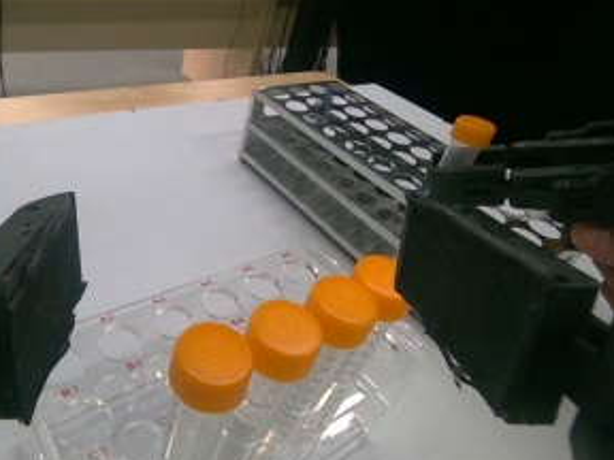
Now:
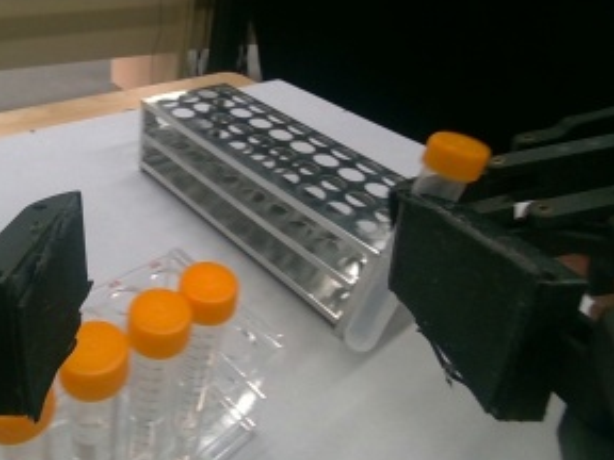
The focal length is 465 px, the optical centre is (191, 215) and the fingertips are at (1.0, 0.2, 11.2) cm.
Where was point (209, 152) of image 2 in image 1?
[323, 148]
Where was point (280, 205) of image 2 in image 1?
[391, 209]
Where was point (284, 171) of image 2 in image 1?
[404, 175]
